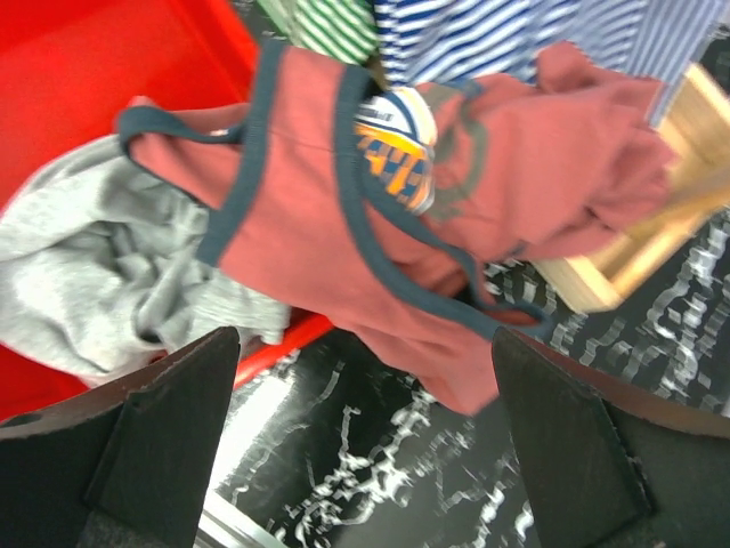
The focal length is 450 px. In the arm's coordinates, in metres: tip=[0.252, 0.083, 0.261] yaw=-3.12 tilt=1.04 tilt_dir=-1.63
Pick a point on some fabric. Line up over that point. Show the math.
Fabric: at (105, 285)
Spot straight below the gripper: (329, 347)
Error right in the image ≈ -0.163 m
Error up in the image ≈ 0.043 m
Image right, in the arm's axes = (cos(yaw), sin(yaw)) = (cos(-3.12), sin(-3.12)) = (-1.000, -0.022)
Image up, in the arm's axes = (-sin(yaw), cos(yaw)) = (0.022, -1.000)
Move = error right × image right + error up × image up = -0.163 × (-1.000, -0.022) + 0.043 × (0.022, -1.000) = (0.164, -0.039) m
Goal = tip + move = (0.252, 0.083) + (0.164, -0.039) = (0.416, 0.044) m
Length of the move = √(0.164² + (-0.039)²) = 0.169 m
Lined up already (within 0.02 m)? 0.169 ≥ 0.02, so no
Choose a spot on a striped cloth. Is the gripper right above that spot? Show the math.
Striped cloth: at (335, 29)
Spot straight below the gripper: (329, 347)
Error right in the image ≈ 0.001 m
Error up in the image ≈ 0.268 m
Image right, in the arm's axes = (cos(yaw), sin(yaw)) = (cos(-3.12), sin(-3.12)) = (-1.000, -0.022)
Image up, in the arm's axes = (-sin(yaw), cos(yaw)) = (0.022, -1.000)
Move = error right × image right + error up × image up = 0.001 × (-1.000, -0.022) + 0.268 × (0.022, -1.000) = (0.005, -0.268) m
Goal = tip + move = (0.252, 0.083) + (0.005, -0.268) = (0.257, -0.185) m
Length of the move = √(0.005² + (-0.268)²) = 0.268 m
Lined up (within 0.02 m)? 0.268 ≥ 0.02, so no
